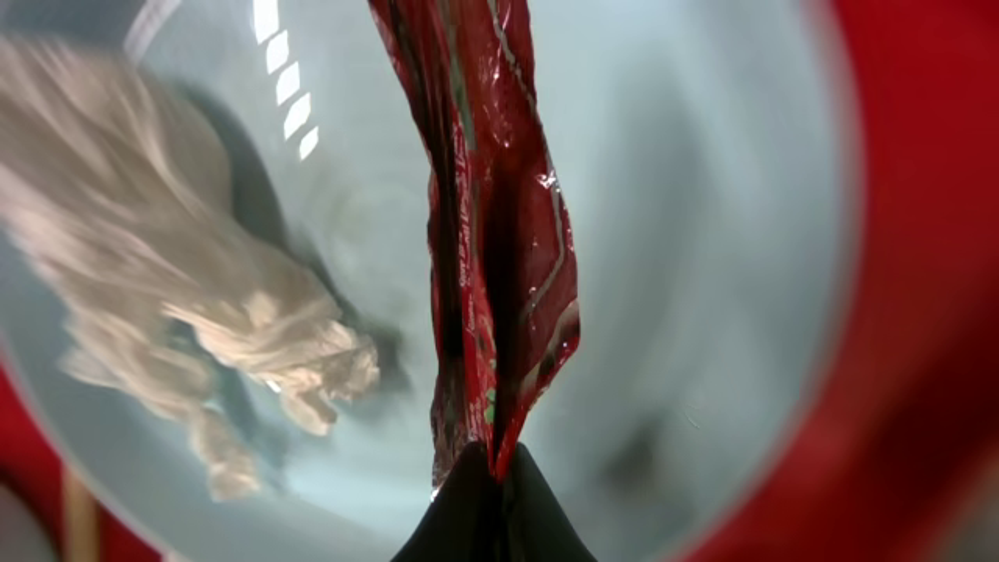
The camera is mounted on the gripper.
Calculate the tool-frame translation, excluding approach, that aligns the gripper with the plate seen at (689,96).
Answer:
Right by 3.8 cm, then up by 6.3 cm.
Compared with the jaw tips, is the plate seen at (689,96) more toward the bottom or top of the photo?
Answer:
Top.
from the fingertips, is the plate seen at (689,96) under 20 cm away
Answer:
Yep.
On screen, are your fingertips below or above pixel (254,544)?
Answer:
Above.
